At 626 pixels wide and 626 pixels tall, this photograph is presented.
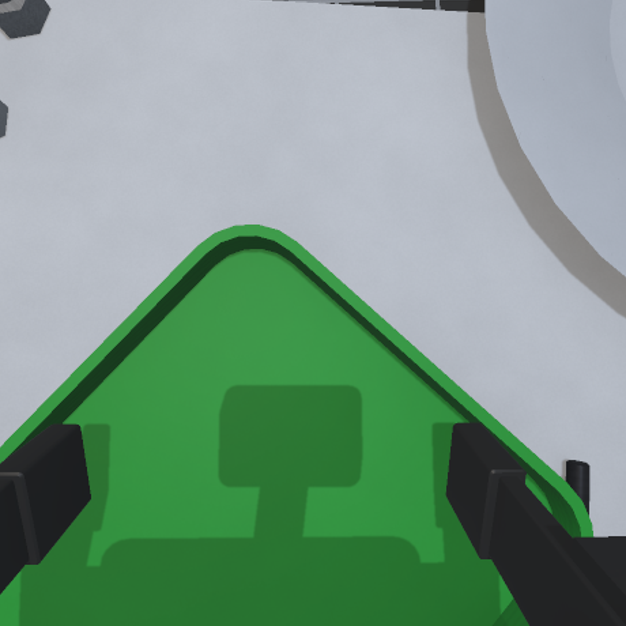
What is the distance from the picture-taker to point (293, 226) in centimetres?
14.3

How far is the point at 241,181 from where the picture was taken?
14.5 cm

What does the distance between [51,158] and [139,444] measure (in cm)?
10.9

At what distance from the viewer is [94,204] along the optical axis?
142 millimetres

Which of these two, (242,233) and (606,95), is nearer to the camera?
(242,233)

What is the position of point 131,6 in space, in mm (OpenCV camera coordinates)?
(-70, -118, 154)

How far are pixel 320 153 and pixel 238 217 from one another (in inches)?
1.53

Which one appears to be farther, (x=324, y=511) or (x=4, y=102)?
(x=4, y=102)

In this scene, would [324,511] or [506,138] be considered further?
[506,138]

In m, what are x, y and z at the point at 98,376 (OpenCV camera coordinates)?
(-0.069, 0.021, 0.124)

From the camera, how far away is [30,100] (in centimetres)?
14.8

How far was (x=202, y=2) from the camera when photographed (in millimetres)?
155

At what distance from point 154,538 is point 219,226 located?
108 mm

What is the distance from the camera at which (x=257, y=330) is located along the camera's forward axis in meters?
0.134

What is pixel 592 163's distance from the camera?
0.135 m

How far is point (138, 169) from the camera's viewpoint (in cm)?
14.5

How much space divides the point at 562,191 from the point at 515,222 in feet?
0.059
